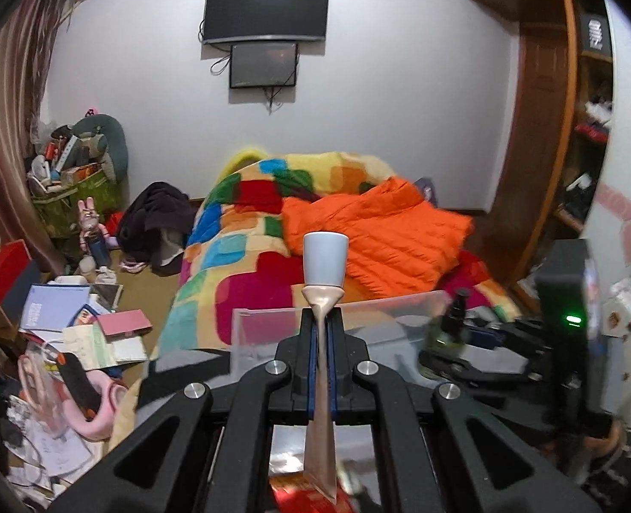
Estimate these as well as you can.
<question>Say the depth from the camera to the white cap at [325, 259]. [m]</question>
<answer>Close to 0.122 m.</answer>
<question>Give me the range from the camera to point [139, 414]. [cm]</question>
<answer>About 20.8 cm from the camera.</answer>
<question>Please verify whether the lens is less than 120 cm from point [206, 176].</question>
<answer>no</answer>
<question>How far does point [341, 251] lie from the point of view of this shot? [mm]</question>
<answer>125 mm.</answer>
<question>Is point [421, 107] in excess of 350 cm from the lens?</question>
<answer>no</answer>
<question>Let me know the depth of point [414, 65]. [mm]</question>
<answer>Roughly 1377 mm from the viewpoint.</answer>
